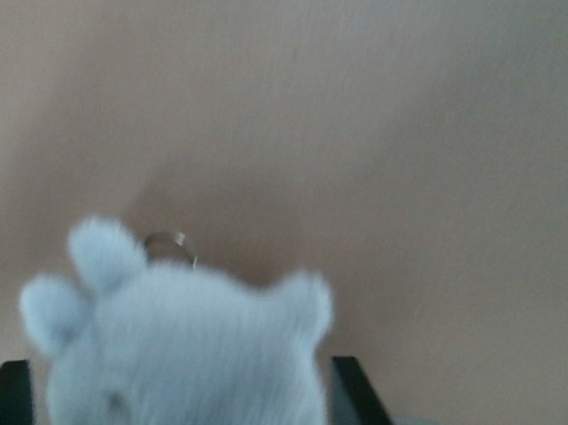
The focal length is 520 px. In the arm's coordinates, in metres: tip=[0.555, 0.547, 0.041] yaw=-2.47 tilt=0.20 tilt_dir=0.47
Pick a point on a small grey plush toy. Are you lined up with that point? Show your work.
Small grey plush toy: pixel (185, 352)
Spot straight below the gripper: (181, 368)
Gap right in the image ≈ 0.005 m
Gap up in the image ≈ 0.013 m
Image right, in the arm's axes = (cos(yaw), sin(yaw)) = (cos(-2.47), sin(-2.47)) = (-0.783, -0.622)
Image up, in the arm's axes = (-sin(yaw), cos(yaw)) = (0.622, -0.783)
Move = gap right × image right + gap up × image up = 0.005 × (-0.783, -0.622) + 0.013 × (0.622, -0.783) = (0.004, -0.013) m
Goal = tip + move = (0.555, 0.547) + (0.004, -0.013) = (0.559, 0.534) m
Length of the move = √(0.004² + (-0.013)²) = 0.014 m
Lined up (within 0.02 m)? 0.014 < 0.02, so yes
